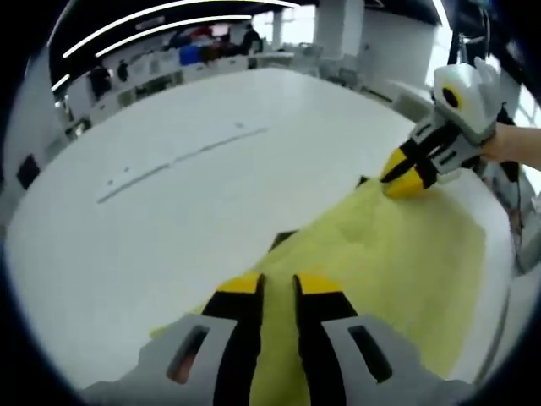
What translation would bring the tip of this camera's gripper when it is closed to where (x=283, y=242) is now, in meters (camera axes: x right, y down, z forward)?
(0.007, -0.016, 0.014)

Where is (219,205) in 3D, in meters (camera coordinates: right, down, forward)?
(-0.056, 0.007, 0.168)

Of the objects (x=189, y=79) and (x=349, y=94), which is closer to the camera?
(x=349, y=94)

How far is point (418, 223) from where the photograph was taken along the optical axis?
0.498 feet

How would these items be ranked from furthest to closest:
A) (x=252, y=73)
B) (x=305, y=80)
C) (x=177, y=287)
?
(x=252, y=73) → (x=305, y=80) → (x=177, y=287)

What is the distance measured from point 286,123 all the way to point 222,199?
0.19m

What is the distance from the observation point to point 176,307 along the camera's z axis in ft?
0.33

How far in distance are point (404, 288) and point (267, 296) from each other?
0.372 ft

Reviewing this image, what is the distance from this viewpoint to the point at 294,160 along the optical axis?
8.63 inches

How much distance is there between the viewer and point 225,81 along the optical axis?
538 mm

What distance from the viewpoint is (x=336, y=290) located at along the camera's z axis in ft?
0.28

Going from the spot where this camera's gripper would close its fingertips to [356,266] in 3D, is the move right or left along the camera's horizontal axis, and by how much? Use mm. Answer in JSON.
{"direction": "right", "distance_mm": 64}

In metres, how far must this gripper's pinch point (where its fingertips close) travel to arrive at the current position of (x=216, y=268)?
0.04

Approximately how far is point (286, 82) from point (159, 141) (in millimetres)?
466

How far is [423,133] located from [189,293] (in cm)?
28.8

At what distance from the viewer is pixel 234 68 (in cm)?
166.8

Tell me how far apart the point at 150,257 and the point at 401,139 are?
1.465ft

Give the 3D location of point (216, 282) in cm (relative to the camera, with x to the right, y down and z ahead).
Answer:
(-4.6, 6.4, 11.9)

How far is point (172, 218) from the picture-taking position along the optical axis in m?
0.15

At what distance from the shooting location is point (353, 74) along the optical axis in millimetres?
2398

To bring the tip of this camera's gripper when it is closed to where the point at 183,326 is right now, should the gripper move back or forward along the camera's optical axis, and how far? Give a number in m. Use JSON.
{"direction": "back", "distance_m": 0.071}

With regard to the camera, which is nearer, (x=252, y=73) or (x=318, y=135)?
(x=318, y=135)

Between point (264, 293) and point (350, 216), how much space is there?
4.06 inches

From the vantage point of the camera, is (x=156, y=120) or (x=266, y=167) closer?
(x=266, y=167)

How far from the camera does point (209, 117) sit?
30.6 centimetres

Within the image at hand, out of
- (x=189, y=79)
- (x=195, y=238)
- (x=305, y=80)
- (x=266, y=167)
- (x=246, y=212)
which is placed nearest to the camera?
(x=195, y=238)

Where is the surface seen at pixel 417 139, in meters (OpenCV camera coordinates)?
(0.171, -0.072, 0.162)
